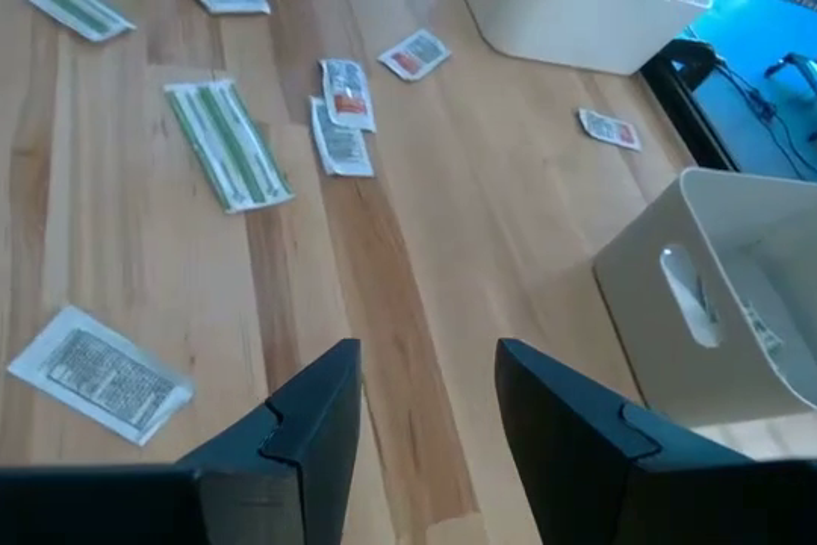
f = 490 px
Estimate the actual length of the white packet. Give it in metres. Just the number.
0.062

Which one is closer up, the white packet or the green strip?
white packet

